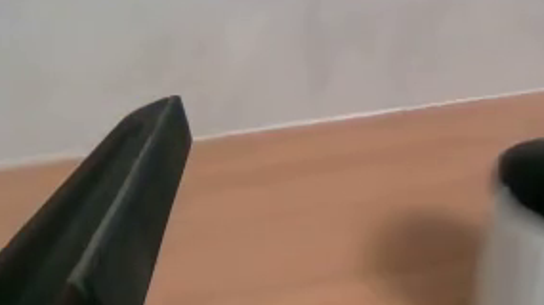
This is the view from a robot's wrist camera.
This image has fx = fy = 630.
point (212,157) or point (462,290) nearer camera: Point (462,290).
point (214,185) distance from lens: 819mm.
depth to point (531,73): 990mm.
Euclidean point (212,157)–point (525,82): 534mm.
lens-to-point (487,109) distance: 947mm.
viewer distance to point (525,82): 1000mm.
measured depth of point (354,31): 907mm.
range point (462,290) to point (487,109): 418mm.
